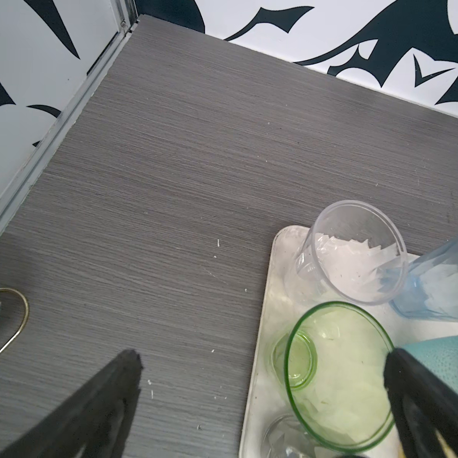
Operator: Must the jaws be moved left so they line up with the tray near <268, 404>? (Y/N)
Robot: N
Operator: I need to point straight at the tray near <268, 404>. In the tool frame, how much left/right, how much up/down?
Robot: 1.1 cm to the right; 19.7 cm down
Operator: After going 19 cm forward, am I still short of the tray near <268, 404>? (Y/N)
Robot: N
